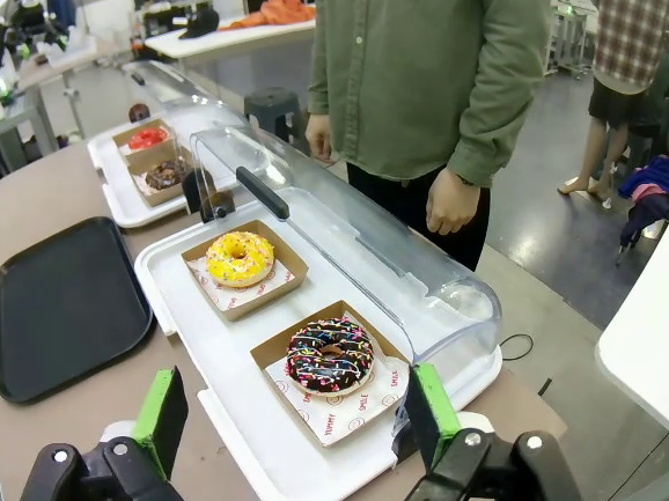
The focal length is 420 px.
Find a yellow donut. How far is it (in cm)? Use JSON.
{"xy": [241, 257], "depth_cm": 58.0}
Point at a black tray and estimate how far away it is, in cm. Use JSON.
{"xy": [71, 307], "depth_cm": 54.9}
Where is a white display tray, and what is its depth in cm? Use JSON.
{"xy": [271, 446], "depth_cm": 39.4}
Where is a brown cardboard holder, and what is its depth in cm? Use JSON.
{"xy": [284, 252], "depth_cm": 58.3}
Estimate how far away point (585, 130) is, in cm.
263.9
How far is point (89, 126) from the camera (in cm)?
287.6
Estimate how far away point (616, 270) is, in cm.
157.0
